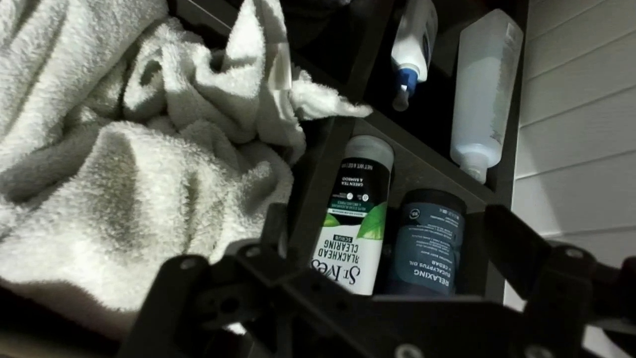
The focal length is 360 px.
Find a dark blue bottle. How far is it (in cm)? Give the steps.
Pixel: (428, 239)
Endpoints: (395, 238), (461, 250)
Apparent size = sqrt((461 - 395)^2 + (250 - 238)^2) = 67 px
Physical size ≈ 6.4 cm
Distance = focal length * physical size / apparent size = 360 * 6.4 / 67 = 34.4 cm
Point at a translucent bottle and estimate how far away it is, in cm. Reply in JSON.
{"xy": [487, 94], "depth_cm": 39.6}
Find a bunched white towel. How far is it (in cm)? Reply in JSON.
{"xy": [144, 174], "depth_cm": 19.7}
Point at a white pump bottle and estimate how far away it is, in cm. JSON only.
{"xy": [415, 40], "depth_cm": 42.4}
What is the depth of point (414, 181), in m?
0.369
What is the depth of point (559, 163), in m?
0.359
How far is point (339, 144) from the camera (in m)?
0.296
